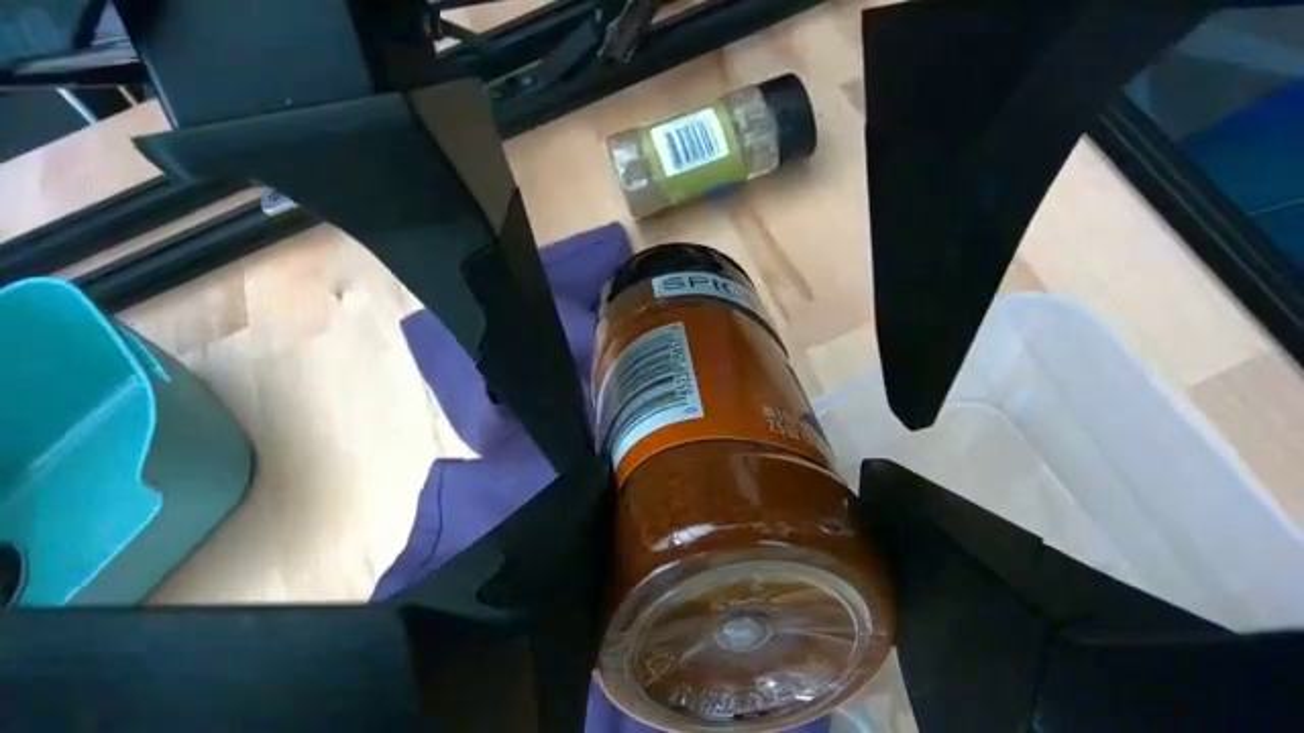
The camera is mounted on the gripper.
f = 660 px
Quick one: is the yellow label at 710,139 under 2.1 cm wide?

no

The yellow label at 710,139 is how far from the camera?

31.8 cm

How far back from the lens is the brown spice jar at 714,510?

7.9 cm

